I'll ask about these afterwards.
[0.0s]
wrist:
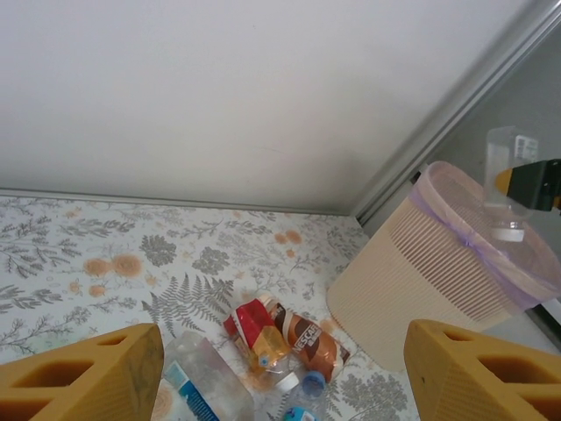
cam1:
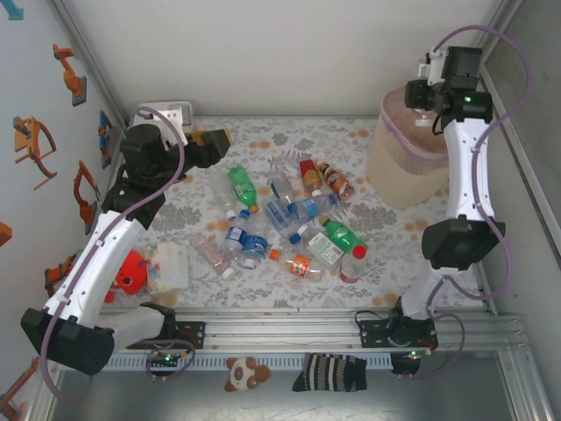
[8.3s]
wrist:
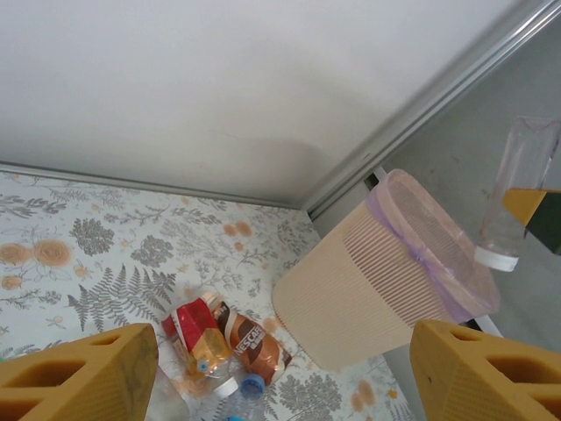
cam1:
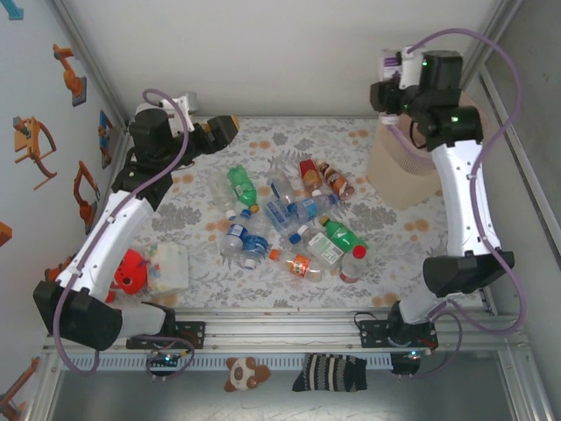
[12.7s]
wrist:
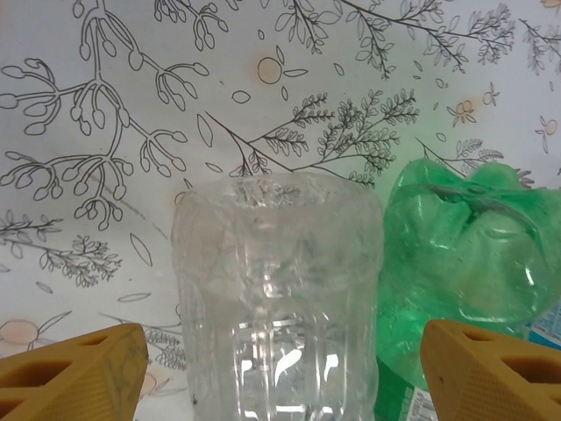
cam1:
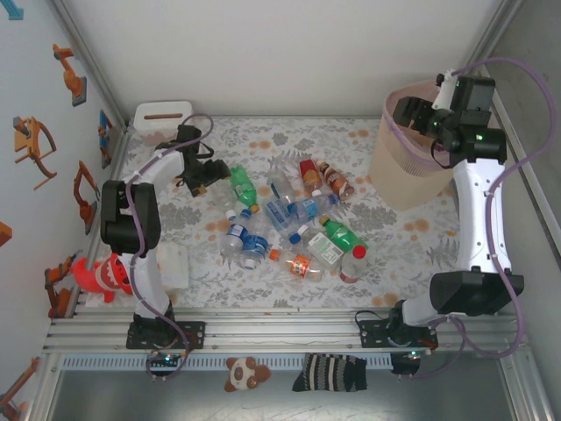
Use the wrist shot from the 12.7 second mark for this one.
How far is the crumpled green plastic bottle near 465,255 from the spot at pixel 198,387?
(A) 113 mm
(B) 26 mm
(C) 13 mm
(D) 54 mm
A
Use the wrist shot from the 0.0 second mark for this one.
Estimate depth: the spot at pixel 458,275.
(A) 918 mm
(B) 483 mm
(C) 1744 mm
B
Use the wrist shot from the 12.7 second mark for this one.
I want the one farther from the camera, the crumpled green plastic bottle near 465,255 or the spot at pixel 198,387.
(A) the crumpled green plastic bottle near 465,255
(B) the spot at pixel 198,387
B
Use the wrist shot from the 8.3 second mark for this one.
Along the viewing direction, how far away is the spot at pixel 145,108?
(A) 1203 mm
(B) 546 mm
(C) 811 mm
B
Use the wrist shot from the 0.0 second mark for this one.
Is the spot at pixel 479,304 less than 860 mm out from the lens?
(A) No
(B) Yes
B
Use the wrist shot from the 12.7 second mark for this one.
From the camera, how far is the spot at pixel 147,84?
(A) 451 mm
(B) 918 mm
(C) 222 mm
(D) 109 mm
D
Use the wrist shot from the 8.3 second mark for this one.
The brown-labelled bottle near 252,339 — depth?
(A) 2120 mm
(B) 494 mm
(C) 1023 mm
B
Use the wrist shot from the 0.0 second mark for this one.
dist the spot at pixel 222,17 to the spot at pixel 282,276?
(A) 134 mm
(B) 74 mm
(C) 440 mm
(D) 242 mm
C
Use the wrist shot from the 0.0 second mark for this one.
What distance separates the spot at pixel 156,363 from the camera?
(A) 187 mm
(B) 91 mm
B
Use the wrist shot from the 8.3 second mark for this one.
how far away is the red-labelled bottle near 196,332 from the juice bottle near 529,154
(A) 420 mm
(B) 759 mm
A
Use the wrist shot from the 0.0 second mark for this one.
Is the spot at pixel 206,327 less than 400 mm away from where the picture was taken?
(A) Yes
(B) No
B
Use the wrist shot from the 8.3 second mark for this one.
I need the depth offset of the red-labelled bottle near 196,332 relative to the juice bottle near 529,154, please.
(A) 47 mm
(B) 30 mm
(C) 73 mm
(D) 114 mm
D
